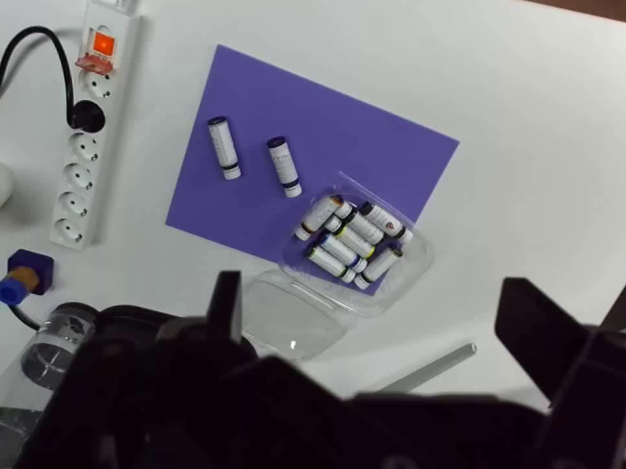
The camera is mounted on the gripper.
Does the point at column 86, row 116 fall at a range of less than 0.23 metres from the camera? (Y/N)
N
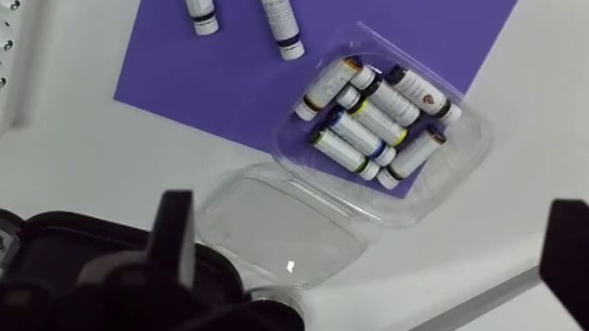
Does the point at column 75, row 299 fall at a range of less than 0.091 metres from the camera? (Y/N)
N
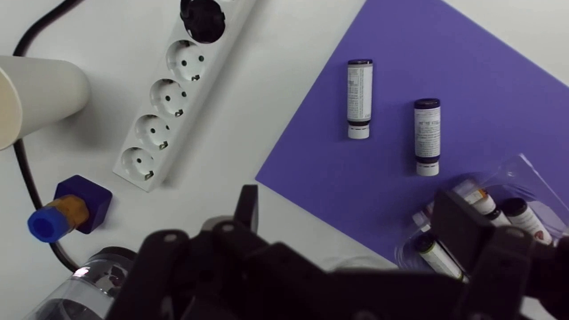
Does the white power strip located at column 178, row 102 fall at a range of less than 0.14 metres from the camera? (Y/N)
N
